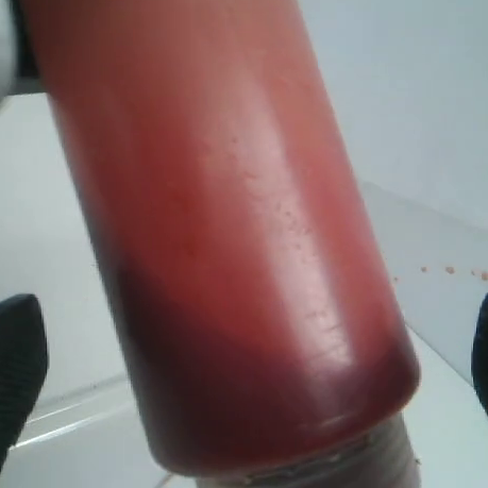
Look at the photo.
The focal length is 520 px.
[request] how to center the jaws on the bottle? left or right, up or down, how much
Answer in cm.
[reply] Shift 0.1cm right and 2.1cm up.
[request] How far from the camera would you say the bottle is in cm?
[reply] That's 8.7cm.
